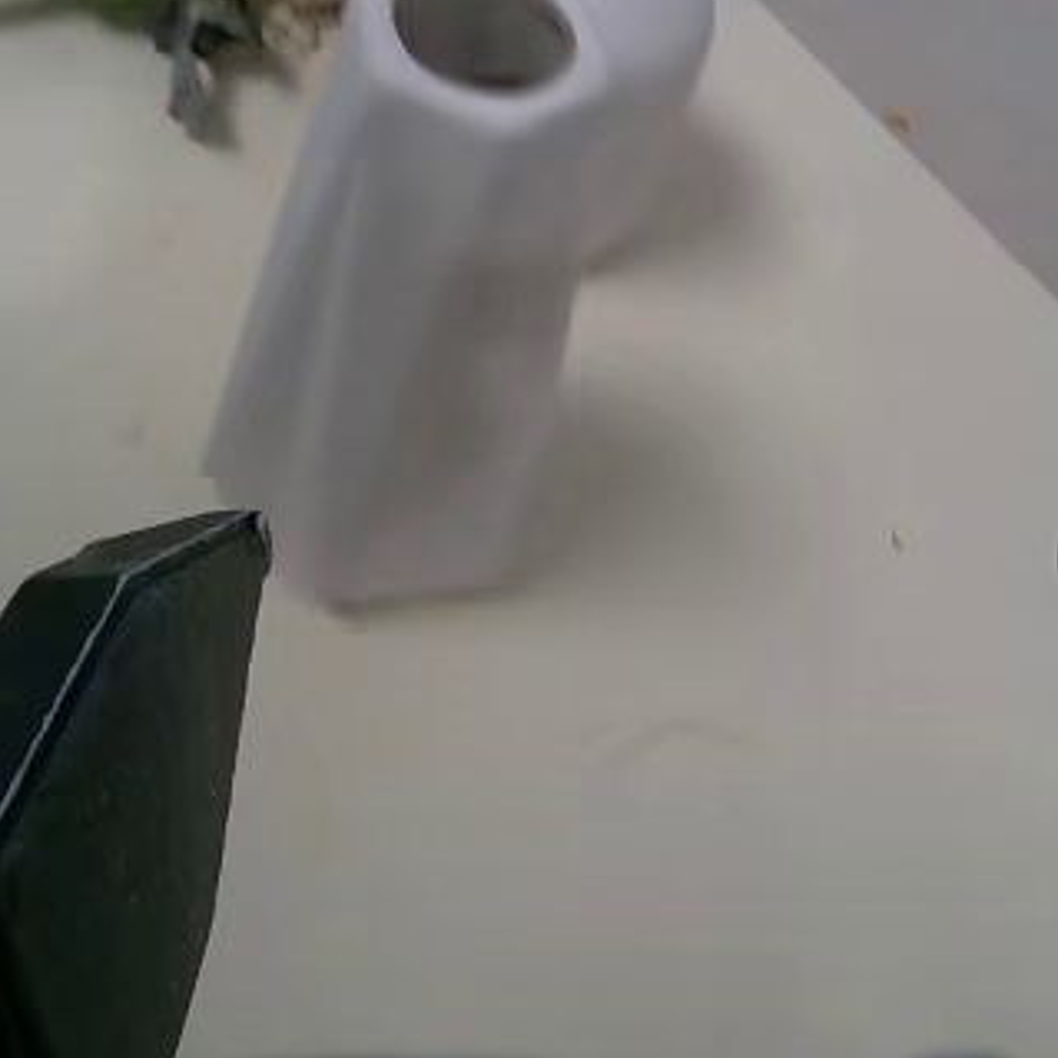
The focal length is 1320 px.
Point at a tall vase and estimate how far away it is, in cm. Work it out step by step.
Pixel: (393, 383)
Edges: (273, 241), (567, 323)
Apparent span = √((567 − 273)² + (323 − 241)²) = 305 px
Actual span ≈ 5.6 cm
Distance = focal length × actual span / apparent span = 1320 × 5.6 / 305 = 24.2 cm
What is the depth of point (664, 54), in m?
0.316
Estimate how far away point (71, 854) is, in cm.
6.5
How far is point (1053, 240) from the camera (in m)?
0.440
